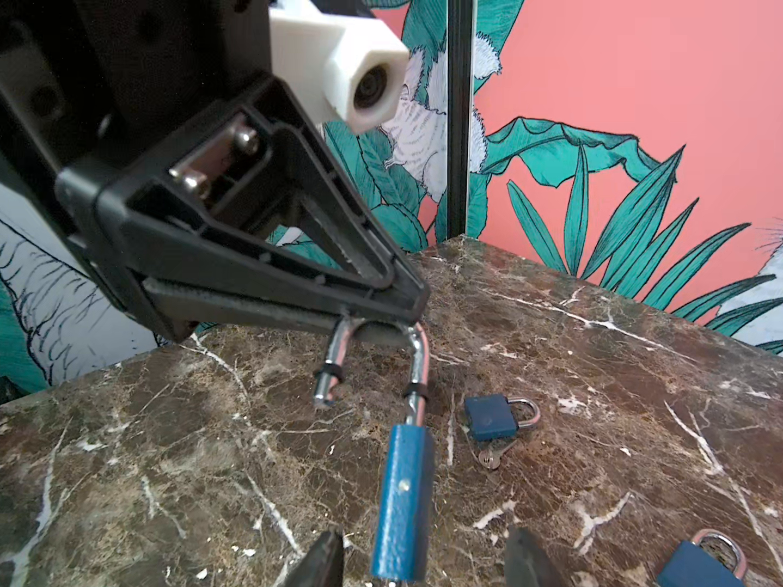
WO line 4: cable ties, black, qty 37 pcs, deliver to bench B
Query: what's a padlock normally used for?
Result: It's used to lock things like gates, lockers or chests so they can't be opened without a key or code.
Query: I'm trying to aim at the blue padlock located at (404, 504) — tell me the sideways and up/down shift. I need it in centimetres. Leave out the unit. Use signs: + is left and down.
Result: +0.3, -1.2
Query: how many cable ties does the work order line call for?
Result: It calls for 37 pcs.
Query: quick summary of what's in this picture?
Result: A black robot gripper holds an open blue padlock by its shackle above a brown marbled surface where two more blue padlocks lie, with a pink and green leafy mural behind.
